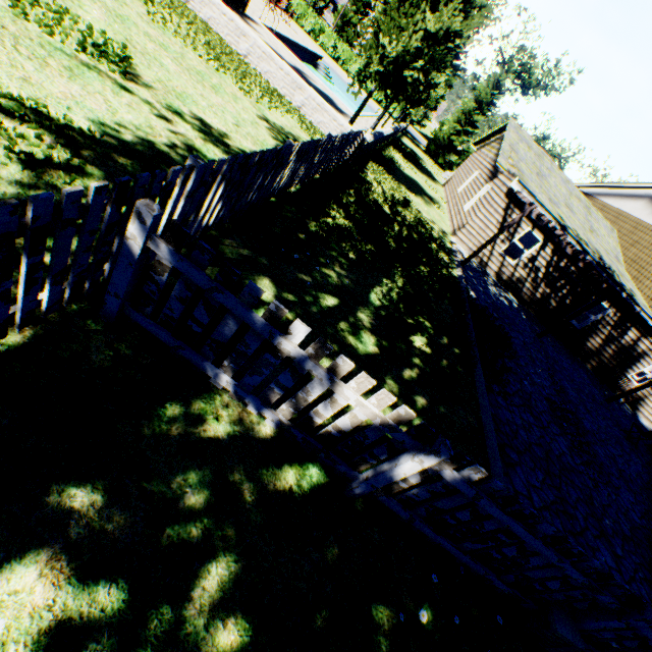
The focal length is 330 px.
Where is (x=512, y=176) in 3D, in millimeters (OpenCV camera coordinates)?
(8378, -6688, 14609)

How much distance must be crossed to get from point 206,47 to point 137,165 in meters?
7.93

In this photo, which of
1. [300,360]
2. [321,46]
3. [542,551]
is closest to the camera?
[300,360]

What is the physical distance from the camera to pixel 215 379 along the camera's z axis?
304cm

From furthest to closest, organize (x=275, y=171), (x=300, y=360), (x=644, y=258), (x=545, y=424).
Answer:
1. (x=644, y=258)
2. (x=545, y=424)
3. (x=275, y=171)
4. (x=300, y=360)

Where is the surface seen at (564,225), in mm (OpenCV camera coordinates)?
(10626, -4463, 14500)

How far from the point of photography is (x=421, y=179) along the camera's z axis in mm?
21875

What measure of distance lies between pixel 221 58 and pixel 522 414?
13240 millimetres

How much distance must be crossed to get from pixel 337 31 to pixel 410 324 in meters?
60.1

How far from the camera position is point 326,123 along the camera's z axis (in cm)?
1216

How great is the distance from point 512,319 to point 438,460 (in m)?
12.6

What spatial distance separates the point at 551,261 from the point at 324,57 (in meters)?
31.0

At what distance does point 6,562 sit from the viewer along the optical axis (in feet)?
5.89

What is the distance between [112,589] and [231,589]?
0.77m

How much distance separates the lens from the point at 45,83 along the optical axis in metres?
4.39

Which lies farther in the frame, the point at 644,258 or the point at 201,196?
the point at 644,258

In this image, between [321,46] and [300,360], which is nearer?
[300,360]

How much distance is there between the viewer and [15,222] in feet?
5.70

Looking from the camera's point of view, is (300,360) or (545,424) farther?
(545,424)

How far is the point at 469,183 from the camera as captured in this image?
67.2ft

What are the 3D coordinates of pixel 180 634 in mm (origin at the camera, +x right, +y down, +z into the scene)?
(-910, 1931, 2043)

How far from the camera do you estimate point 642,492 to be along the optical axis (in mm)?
9914

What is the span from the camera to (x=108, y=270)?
2930 millimetres
